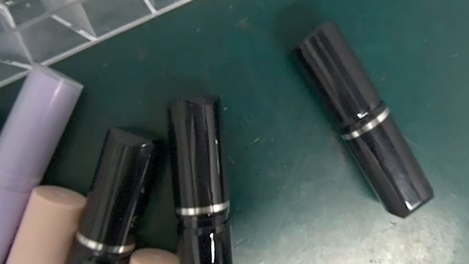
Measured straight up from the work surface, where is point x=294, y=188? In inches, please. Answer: 0.0 in
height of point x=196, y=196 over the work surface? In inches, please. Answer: 0.6 in
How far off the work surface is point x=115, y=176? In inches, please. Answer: 0.6 in
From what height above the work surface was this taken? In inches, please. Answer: 5.6 in
